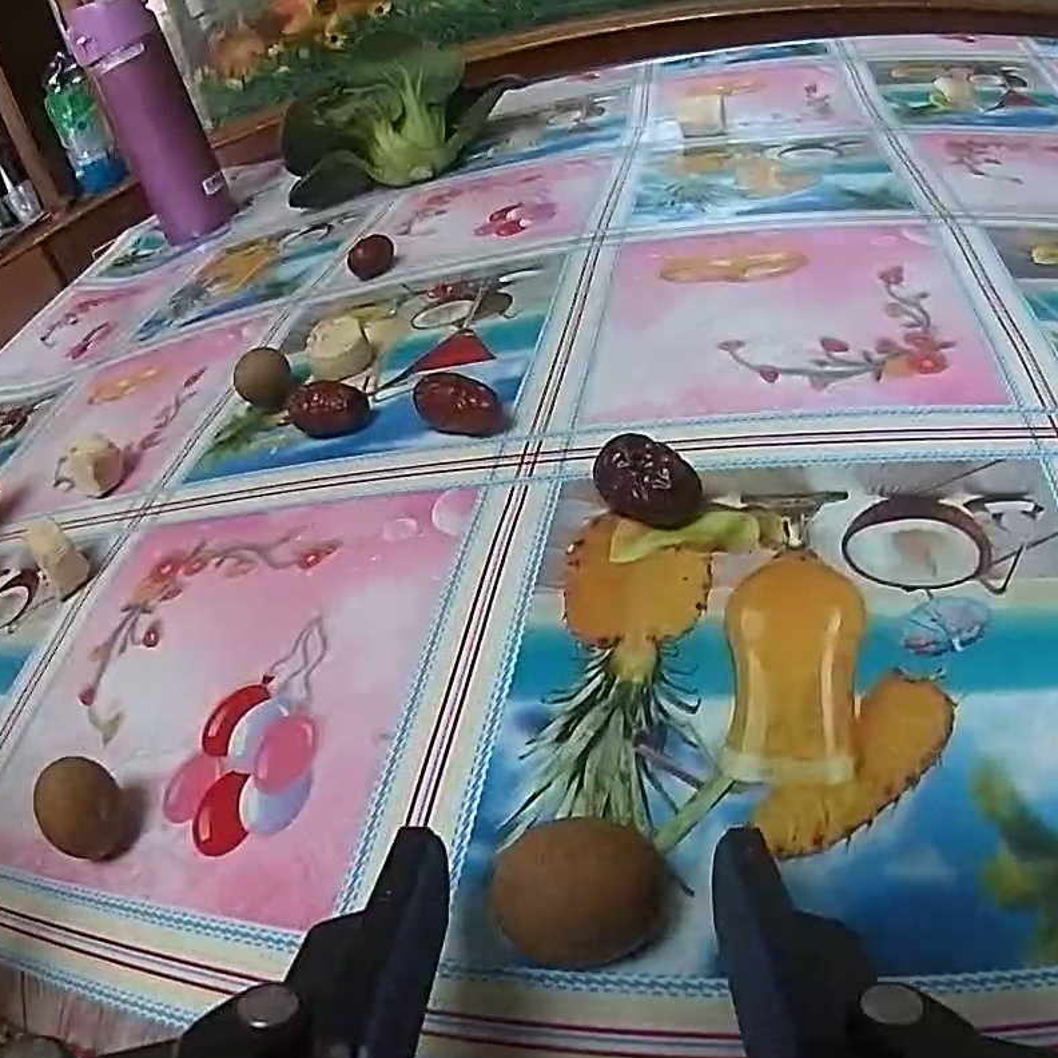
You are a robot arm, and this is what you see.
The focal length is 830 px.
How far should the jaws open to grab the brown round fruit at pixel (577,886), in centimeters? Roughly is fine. approx. 3 cm
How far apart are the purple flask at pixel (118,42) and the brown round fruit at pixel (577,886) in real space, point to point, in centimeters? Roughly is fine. approx. 64 cm
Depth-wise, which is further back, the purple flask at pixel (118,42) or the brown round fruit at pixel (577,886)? the purple flask
